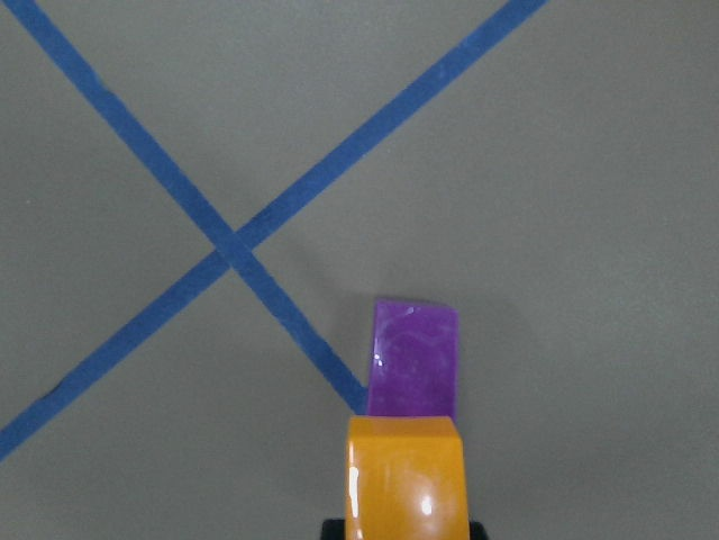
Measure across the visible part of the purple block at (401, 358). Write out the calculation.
True size ~ 3.2 cm
Edge pixels: (370, 357), (457, 362)
Size in the image = sqrt((457 - 370)**2 + (362 - 357)**2) = 87 px
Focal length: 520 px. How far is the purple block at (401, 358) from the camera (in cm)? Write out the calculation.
Depth = focal length * true size / size in the image = 520 * 3.2 / 87 = 19.1 cm
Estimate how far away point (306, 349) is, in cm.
21.1
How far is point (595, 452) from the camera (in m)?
0.21
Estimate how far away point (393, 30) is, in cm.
20.7
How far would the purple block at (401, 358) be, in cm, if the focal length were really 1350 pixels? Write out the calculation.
Depth = focal length * true size / size in the image = 1350 * 3.2 / 87 = 49.7 cm
